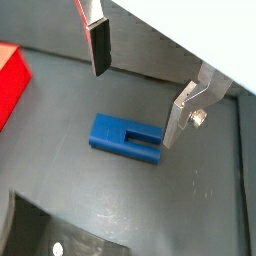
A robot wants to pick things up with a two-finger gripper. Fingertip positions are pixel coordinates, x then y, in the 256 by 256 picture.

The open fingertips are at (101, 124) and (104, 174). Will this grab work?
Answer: No

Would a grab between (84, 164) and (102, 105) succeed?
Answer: No

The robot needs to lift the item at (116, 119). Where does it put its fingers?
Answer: [[120, 165], [130, 118]]

